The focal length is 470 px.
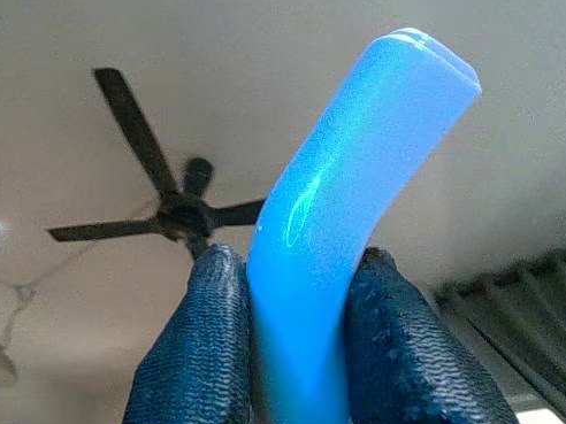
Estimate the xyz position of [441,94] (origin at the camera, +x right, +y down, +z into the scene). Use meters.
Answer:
(0.030, -0.022, 0.090)

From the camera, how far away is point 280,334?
8.0cm

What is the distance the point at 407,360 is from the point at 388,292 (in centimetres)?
1.8

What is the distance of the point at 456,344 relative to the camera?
68 mm

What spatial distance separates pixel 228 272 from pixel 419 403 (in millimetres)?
41

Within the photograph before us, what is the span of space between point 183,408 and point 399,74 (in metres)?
0.07

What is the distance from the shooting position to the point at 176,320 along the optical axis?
0.07 metres

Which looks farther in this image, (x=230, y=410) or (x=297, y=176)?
(x=297, y=176)

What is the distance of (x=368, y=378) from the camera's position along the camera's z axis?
7.1cm

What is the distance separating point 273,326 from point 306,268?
12 mm

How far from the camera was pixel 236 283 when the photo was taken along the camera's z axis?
0.274 feet

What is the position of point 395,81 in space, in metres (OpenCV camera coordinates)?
(0.021, -0.024, 0.088)

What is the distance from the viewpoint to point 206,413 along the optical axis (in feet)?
0.18

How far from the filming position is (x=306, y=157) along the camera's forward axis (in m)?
0.09

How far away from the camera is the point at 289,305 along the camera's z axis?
0.08 meters

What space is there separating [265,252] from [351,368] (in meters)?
0.03

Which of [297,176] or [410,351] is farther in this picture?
[297,176]

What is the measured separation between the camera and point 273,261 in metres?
0.08

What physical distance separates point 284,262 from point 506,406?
0.129 ft

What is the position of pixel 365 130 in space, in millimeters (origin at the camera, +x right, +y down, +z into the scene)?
(15, -15, 88)
